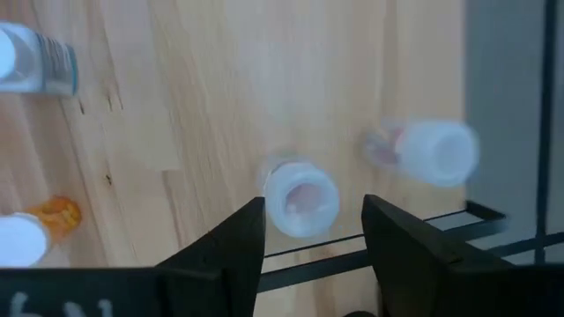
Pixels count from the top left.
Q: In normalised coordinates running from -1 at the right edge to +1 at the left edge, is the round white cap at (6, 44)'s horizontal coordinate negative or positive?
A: positive
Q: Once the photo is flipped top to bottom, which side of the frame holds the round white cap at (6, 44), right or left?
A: left
